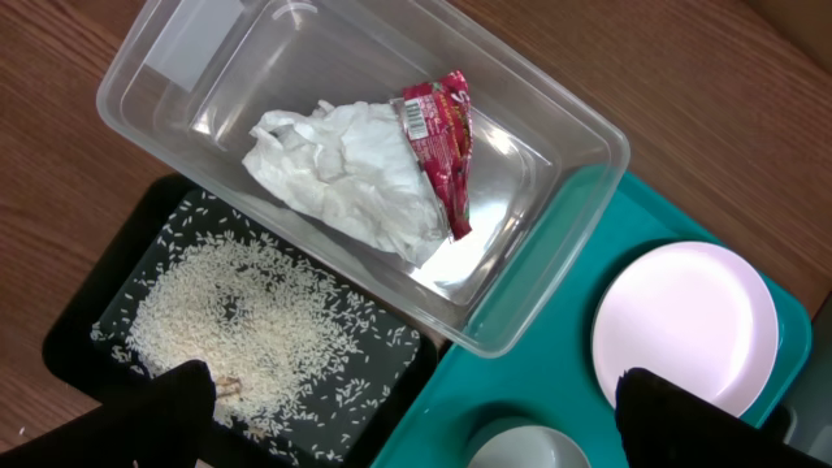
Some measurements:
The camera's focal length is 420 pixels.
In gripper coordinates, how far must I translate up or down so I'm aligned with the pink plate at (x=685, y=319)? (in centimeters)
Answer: It's 18.1 centimeters down in the gripper's frame.
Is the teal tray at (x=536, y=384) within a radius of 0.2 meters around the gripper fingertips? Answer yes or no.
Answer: no
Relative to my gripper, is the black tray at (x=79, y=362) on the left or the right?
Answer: From what I can see, left.
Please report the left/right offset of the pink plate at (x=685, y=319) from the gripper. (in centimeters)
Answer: Approximately 26.1 centimeters to the right.
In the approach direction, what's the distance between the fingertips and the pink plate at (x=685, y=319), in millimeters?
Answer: 262 millimeters forward.
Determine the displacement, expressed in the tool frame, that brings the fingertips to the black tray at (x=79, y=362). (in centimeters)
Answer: Go 28.8 centimeters to the left, 18.1 centimeters down and 20.0 centimeters forward.
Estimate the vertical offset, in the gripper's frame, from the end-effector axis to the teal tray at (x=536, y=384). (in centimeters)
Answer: For the arm to point straight at the teal tray at (x=536, y=384), its up/down shift in the tool frame is 23.2 centimeters down.
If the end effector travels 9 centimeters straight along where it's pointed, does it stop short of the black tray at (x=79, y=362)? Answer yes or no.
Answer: yes
